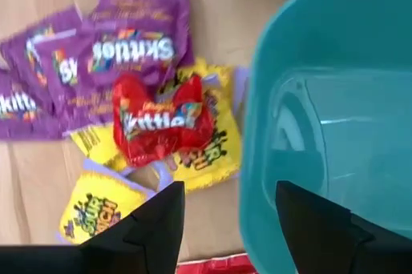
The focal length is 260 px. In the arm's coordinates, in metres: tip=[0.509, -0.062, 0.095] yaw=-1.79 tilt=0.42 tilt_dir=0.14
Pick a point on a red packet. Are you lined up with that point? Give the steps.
Red packet: at (158, 123)
Spot straight below the gripper: (236, 174)
Offset right in the image ≈ -0.048 m
Offset up in the image ≈ 0.034 m
Image right, in the arm's axes = (cos(yaw), sin(yaw)) = (cos(-1.79), sin(-1.79)) = (-0.217, -0.976)
Image up, in the arm's axes = (-sin(yaw), cos(yaw)) = (0.976, -0.217)
Move = offset right · image right + offset up · image up = -0.048 · (-0.217, -0.976) + 0.034 · (0.976, -0.217) = (0.044, 0.039) m
Goal = tip + move = (0.509, -0.062) + (0.044, 0.039) = (0.553, -0.023) m
Length of the move = √(0.044² + 0.039²) = 0.059 m
Lined up (within 0.02 m)? 0.059 ≥ 0.02, so no
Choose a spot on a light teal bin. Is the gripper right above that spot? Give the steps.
Light teal bin: at (349, 120)
Spot straight below the gripper: (236, 174)
Offset right in the image ≈ 0.081 m
Offset up in the image ≈ 0.041 m
Image right, in the arm's axes = (cos(yaw), sin(yaw)) = (cos(-1.79), sin(-1.79)) = (-0.217, -0.976)
Image up, in the arm's axes = (-sin(yaw), cos(yaw)) = (0.976, -0.217)
Move = offset right · image right + offset up · image up = 0.081 · (-0.217, -0.976) + 0.041 · (0.976, -0.217) = (0.022, -0.088) m
Goal = tip + move = (0.509, -0.062) + (0.022, -0.088) = (0.531, -0.150) m
Length of the move = √(0.022² + (-0.088)²) = 0.091 m
Lined up (within 0.02 m)? 0.091 ≥ 0.02, so no
